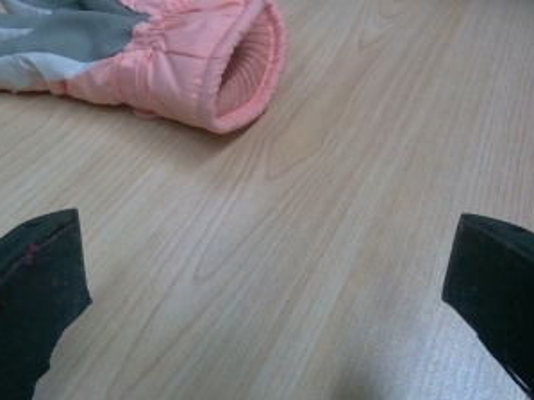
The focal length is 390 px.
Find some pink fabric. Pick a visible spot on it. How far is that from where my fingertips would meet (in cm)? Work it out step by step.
Where the fingertips would meet: at (261, 240), depth ≈ 11.4 cm
Pink fabric: at (195, 70), depth ≈ 16.9 cm
Forward = object depth - fingertip depth = 16.9 - 11.4 = 5.5 cm
Right of the fingertips ≈ -2.4 cm
Down from the fingertips ≈ -7.0 cm
Total distance = √(forward² + right² + down²) = √(5.5² + (-2.4)² + (-7.0)²) = 9.2 cm
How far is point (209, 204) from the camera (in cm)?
16.7
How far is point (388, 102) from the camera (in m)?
0.21
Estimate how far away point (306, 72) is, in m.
0.23
